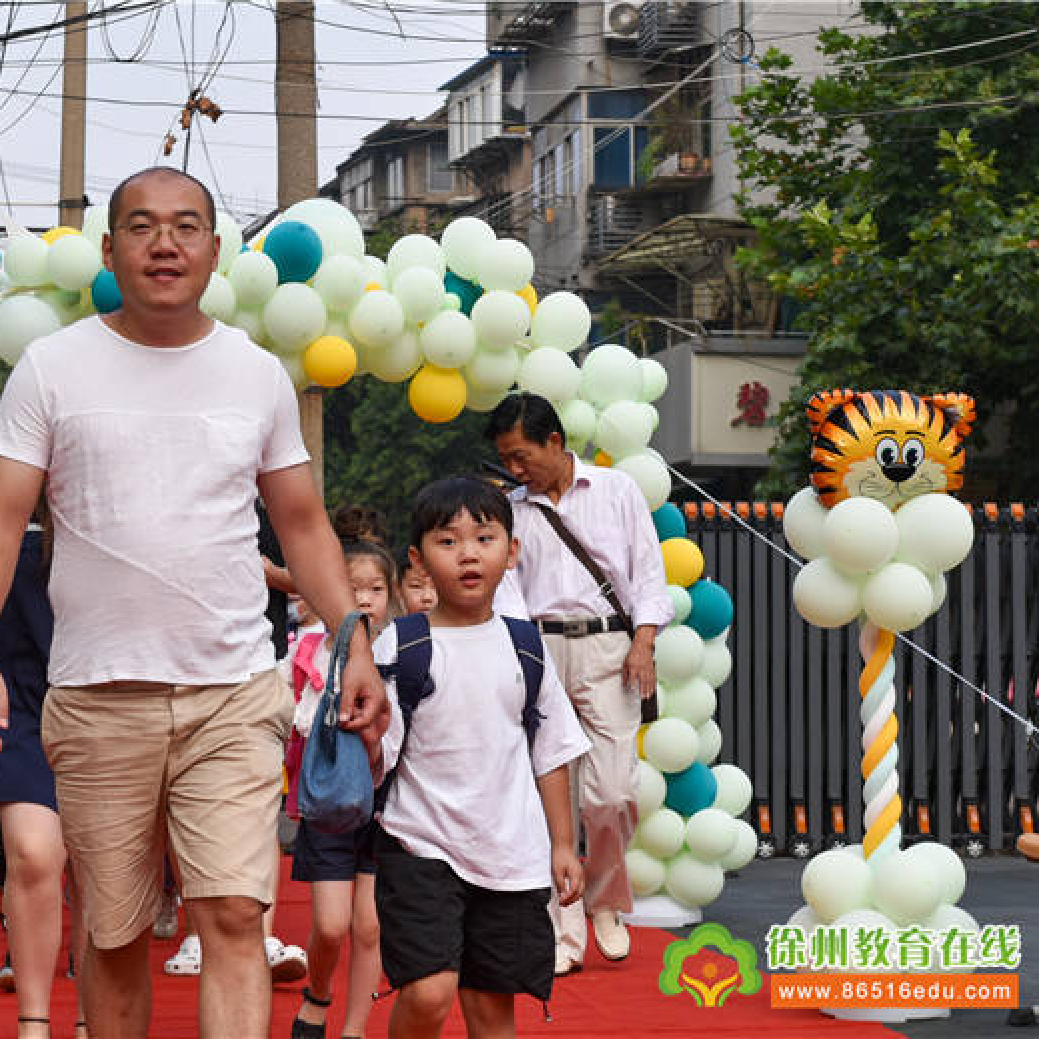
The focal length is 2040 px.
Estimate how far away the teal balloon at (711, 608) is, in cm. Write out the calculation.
Edge pixels: (705, 577), (705, 639)
Real size ~ 28.5 cm
Apparent size = 639 - 577 = 62 px
Depth = focal length * real size / apparent size = 2040 * 28.5 / 62 = 937.7 cm
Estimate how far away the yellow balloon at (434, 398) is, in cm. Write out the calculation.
Edge pixels: (408, 394), (468, 394)
Real size ~ 27.3 cm
Apparent size = 468 - 408 = 60 px
Depth = focal length * real size / apparent size = 2040 * 27.3 / 60 = 928.2 cm
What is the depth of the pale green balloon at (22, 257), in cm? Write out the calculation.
Edge pixels: (25, 231), (25, 289)
Real size ~ 24.8 cm
Apparent size = 289 - 231 = 58 px
Depth = focal length * real size / apparent size = 2040 * 24.8 / 58 = 872.3 cm
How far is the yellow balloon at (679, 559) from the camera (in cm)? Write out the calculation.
Edge pixels: (682, 536), (682, 586)
Real size ~ 22.9 cm
Apparent size = 586 - 536 = 50 px
Depth = focal length * real size / apparent size = 2040 * 22.9 / 50 = 934.3 cm
